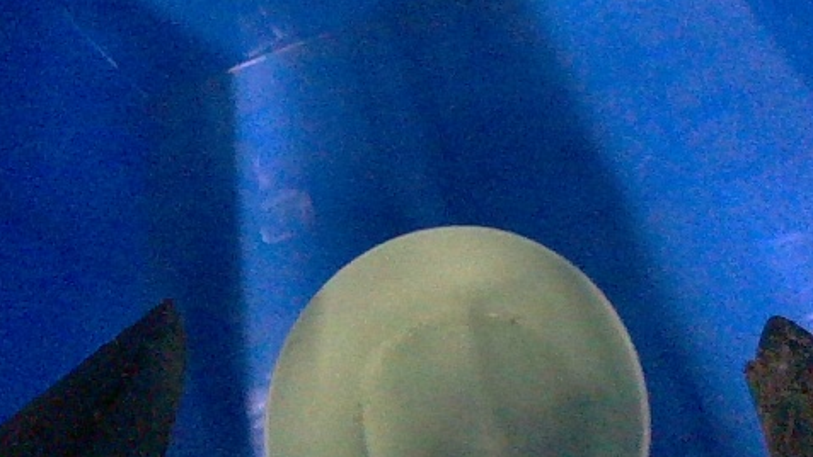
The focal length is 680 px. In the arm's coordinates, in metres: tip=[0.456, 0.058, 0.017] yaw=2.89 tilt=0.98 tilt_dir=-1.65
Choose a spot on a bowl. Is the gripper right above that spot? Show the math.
Bowl: pixel (455, 410)
Spot straight below the gripper: (546, 423)
Error right in the image ≈ -0.034 m
Error up in the image ≈ 0.006 m
Image right, in the arm's axes = (cos(yaw), sin(yaw)) = (cos(2.89), sin(2.89)) = (-0.969, 0.249)
Image up, in the arm's axes = (-sin(yaw), cos(yaw)) = (-0.249, -0.969)
Move = error right * image right + error up * image up = -0.034 * (-0.969, 0.249) + 0.006 * (-0.249, -0.969) = (0.031, -0.014) m
Goal = tip + move = (0.456, 0.058) + (0.031, -0.014) = (0.487, 0.044) m
Distance to move = sqrt(0.031^2 + (-0.014)^2) = 0.034 m
Lined up (within 0.02 m)? 0.034 >= 0.02, so no
